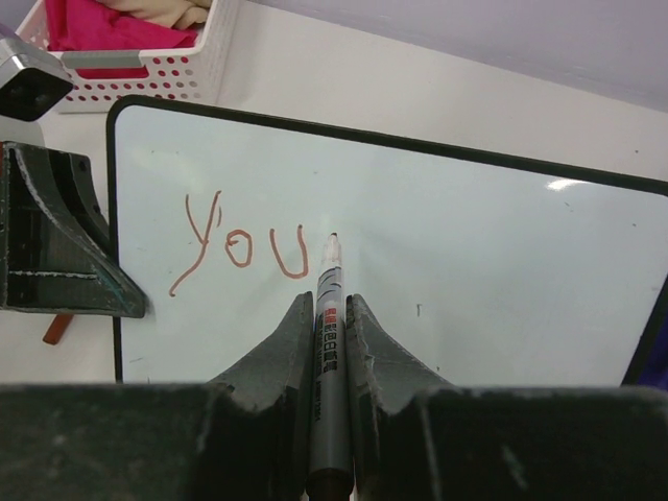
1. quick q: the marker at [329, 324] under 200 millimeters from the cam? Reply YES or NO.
YES
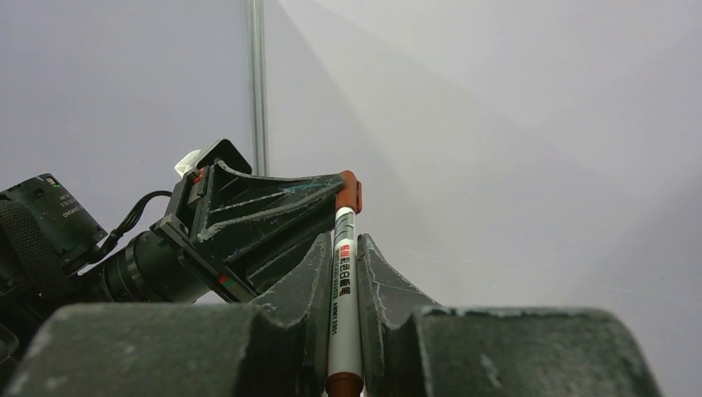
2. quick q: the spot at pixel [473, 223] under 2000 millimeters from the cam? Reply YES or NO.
YES
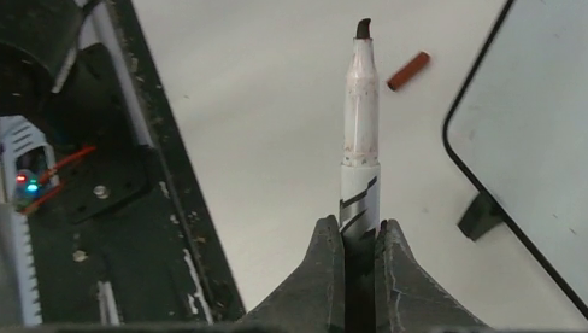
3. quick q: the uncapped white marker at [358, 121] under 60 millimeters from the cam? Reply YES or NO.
NO
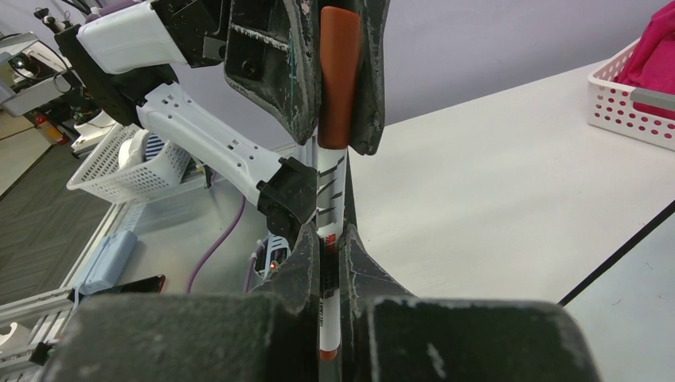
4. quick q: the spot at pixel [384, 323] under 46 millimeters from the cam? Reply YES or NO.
YES
